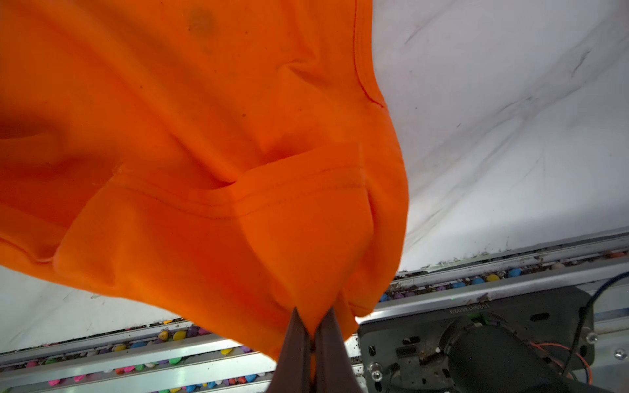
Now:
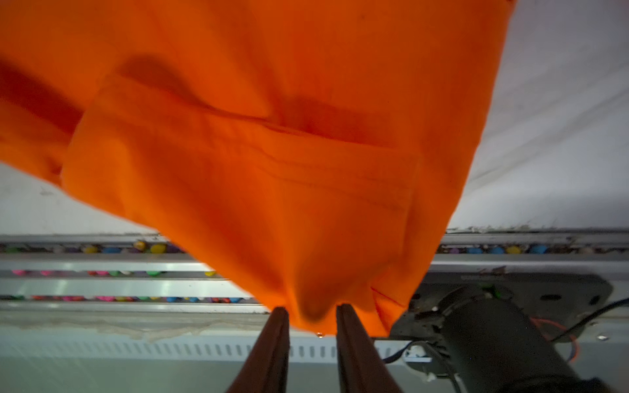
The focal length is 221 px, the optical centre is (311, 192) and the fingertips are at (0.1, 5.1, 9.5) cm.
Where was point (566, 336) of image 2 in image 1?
[575, 357]
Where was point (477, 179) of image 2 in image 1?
[428, 222]
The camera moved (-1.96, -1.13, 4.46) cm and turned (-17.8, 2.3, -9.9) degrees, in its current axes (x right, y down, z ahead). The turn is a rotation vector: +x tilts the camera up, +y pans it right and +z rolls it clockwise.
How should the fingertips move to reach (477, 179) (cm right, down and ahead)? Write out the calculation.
In image 1: (428, 222)
Lens distortion: small
Corrected for the turn = (428, 222) rotated by (17.8, -2.3, 9.9) degrees = (415, 172)
Parallax in x = 415 − 477 = -62 px
Pixels from centre = 415 − 311 = 104 px
Depth = (focal length × move right − pixels from centre × move ahead) / parallax = (221 × (-1.96) − 104 × 4.46) / (-62) = (-433.16 − 463.84) / (-62) = -897 / (-62) = 14.5 cm
Right of the camera = (x − centre x) × depth / focal length = (477 − 311) × 14.5 / 221 = 10.9 cm
Down from the camera = (y − centre y) × depth / focal length = (179 − 192) × 14.5 / 221 = -0.9 cm
From the fingertips = (right, down, depth) − fingertips = (10.9, -0.9, 14.5) − (0.1, 5.1, 9.5) = (10.8, -6.0, 5.0) cm
Between the fingers? no
